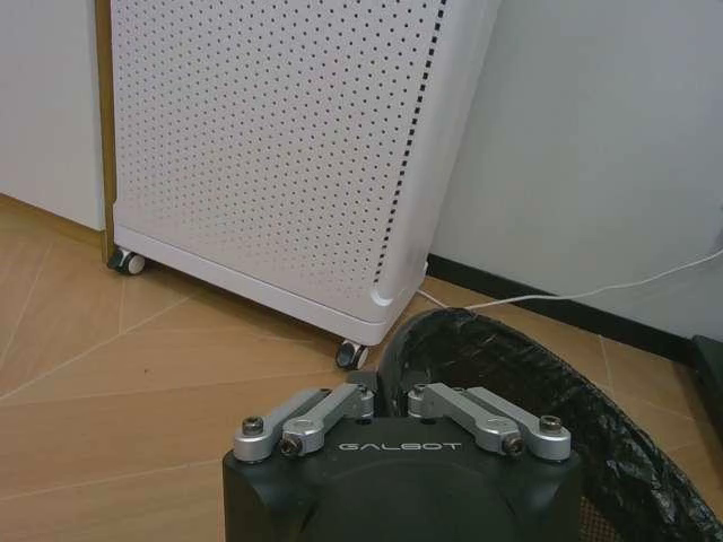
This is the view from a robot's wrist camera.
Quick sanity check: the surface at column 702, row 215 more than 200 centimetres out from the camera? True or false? false
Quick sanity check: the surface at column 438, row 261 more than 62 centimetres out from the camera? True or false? true
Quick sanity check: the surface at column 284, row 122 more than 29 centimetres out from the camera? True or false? true
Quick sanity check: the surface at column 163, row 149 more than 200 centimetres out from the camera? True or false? false
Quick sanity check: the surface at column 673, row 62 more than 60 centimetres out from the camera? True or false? true
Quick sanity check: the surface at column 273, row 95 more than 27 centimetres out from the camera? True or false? true
